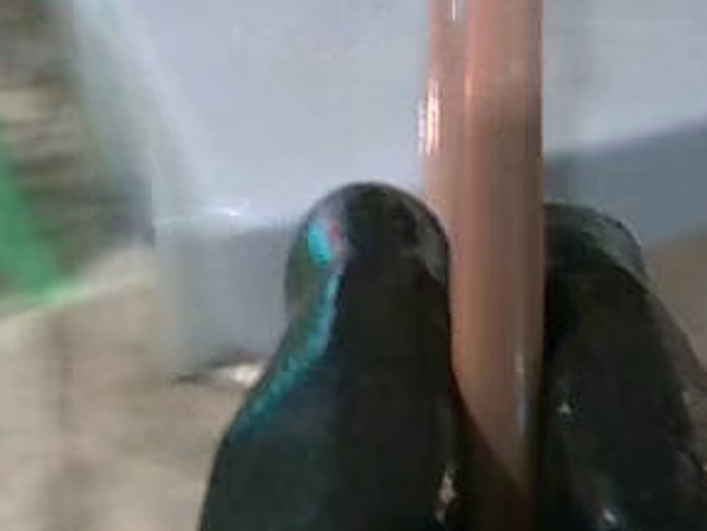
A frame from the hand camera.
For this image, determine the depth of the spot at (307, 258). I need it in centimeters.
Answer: 8.7 cm, roughly.
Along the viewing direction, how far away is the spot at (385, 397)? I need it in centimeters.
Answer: The camera is 6.5 cm from the spot at (385, 397).
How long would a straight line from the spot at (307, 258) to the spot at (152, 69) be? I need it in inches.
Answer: I get 10.2 in.
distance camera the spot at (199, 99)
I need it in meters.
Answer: It's 0.312 m away.
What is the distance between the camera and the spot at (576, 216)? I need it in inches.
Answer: 3.5 in or so.
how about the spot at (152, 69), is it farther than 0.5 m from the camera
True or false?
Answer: false
